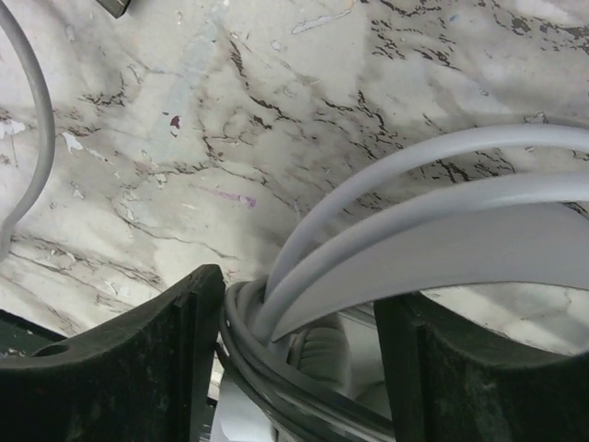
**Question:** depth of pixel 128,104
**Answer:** Approximately 13.8 centimetres

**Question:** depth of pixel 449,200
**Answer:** Approximately 10.1 centimetres

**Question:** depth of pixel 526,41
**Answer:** Approximately 10.0 centimetres

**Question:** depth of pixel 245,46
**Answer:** Approximately 11.6 centimetres

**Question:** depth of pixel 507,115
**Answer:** Approximately 11.3 centimetres

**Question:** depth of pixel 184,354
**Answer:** Approximately 9.6 centimetres

